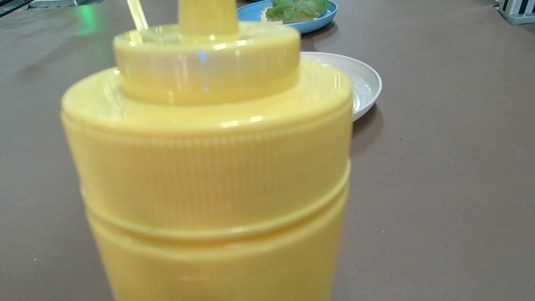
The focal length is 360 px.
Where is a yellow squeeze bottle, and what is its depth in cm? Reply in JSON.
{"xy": [210, 143], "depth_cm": 6.0}
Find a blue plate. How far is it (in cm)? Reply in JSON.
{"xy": [249, 12], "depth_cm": 71.8}
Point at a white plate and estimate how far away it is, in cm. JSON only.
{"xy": [367, 84], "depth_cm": 41.8}
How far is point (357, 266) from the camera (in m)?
0.24
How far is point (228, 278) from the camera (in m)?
0.07
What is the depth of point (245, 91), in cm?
6.5
